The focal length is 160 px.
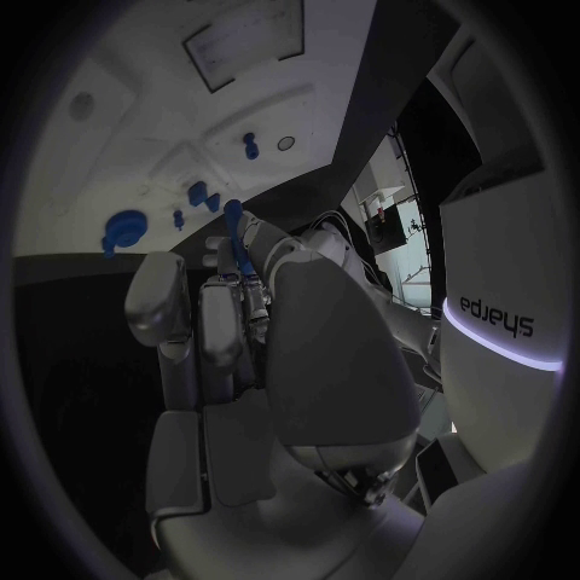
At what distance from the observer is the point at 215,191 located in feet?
0.667

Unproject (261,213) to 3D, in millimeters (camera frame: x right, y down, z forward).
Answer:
(-57, -147, 374)

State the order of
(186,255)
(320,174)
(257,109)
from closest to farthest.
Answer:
(257,109) < (320,174) < (186,255)

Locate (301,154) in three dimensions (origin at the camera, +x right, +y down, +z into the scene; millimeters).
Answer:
(23, -157, 205)

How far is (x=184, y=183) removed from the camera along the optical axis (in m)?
0.155

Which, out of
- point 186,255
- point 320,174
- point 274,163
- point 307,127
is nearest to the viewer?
point 307,127

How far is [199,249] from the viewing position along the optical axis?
40.4 cm

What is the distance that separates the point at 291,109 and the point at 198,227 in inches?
9.67

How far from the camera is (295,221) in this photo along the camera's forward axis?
0.577 m

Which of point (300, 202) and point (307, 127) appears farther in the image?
point (300, 202)

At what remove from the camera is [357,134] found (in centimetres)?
19.6

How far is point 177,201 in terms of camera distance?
178 mm

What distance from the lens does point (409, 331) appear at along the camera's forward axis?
0.397 metres

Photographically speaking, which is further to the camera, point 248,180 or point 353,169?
point 353,169

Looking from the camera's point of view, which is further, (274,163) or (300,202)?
(300,202)

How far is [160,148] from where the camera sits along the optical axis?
0.099m

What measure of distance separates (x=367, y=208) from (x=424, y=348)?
150.6cm

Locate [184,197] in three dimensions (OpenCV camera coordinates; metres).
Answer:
(-0.133, -0.097, 0.179)

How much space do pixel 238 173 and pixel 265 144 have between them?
2.08 inches

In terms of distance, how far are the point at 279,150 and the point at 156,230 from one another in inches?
8.40

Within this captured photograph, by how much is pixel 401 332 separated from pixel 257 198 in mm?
491

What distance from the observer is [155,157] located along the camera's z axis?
4.09 inches

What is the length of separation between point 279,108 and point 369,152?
239 mm
